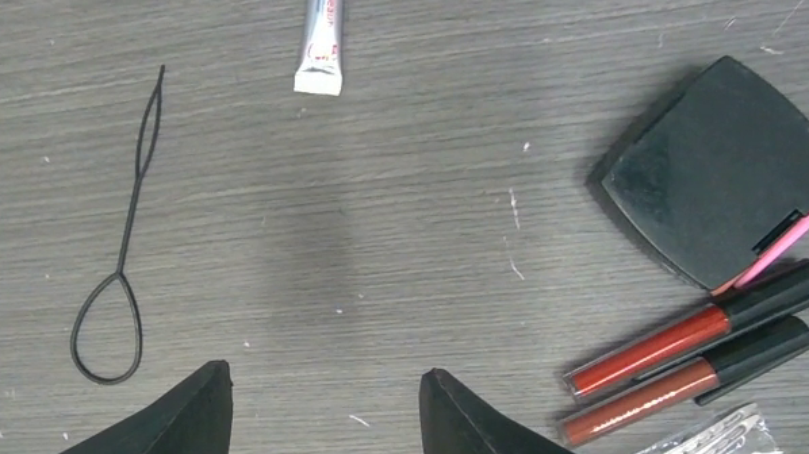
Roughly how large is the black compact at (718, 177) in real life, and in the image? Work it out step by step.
Real size: about 6.7 cm
Edges: (654, 107), (775, 240)
Size in pixels = sqrt((775 - 654)^2 + (240 - 107)^2) = 180 px
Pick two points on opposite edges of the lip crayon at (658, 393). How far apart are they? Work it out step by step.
Real size: about 10.2 cm
Edges: (562, 436), (807, 327)
Size in pixels = sqrt((807 - 562)^2 + (436 - 327)^2) = 268 px
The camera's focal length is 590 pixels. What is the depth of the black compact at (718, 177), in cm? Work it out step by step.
Depth = focal length * real size / size in pixels = 590 * 6.7 / 180 = 22.0 cm
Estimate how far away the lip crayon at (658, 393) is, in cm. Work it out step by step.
Depth = focal length * real size / size in pixels = 590 * 10.2 / 268 = 22.5 cm
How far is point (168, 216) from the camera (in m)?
0.26
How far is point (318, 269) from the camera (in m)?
0.26
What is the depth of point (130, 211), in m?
0.26
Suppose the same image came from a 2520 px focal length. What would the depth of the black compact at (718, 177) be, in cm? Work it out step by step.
Depth = focal length * real size / size in pixels = 2520 * 6.7 / 180 = 93.8 cm
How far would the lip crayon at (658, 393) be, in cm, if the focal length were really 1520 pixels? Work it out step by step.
Depth = focal length * real size / size in pixels = 1520 * 10.2 / 268 = 57.9 cm
